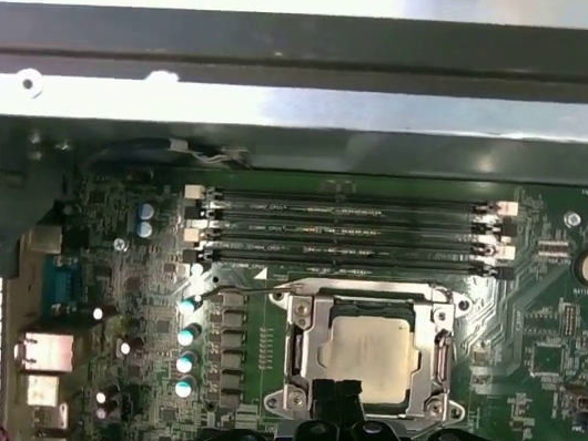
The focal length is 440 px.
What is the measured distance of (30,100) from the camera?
0.076 m

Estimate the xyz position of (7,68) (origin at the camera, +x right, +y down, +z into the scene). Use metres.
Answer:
(-0.048, -0.026, 0.076)

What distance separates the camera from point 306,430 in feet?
0.365

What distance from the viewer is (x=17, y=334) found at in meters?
0.199

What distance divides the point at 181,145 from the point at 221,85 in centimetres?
11.3

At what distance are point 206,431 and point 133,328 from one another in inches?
2.57

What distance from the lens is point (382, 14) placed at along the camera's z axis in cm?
7.2

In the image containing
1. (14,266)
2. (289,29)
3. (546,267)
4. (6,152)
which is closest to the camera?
(289,29)

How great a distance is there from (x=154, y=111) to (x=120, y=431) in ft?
0.686

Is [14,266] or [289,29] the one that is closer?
[289,29]

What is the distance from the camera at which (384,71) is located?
0.073m

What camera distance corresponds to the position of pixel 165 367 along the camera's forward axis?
8.89 inches

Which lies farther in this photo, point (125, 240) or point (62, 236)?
point (125, 240)

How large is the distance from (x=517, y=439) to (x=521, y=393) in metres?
0.024

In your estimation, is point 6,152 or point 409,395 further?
point 409,395

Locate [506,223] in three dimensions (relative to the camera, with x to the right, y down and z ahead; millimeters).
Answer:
(99, 1, 202)

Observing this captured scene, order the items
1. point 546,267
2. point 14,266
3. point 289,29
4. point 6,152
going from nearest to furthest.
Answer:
point 289,29, point 6,152, point 14,266, point 546,267

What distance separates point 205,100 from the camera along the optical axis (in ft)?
0.244

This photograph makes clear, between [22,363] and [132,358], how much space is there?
0.049m

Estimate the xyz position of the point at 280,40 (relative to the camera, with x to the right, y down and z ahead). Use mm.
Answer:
(-2, -29, 72)

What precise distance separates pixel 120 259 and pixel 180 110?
6.75 inches

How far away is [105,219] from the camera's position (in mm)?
227

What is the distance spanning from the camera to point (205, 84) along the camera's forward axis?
74mm
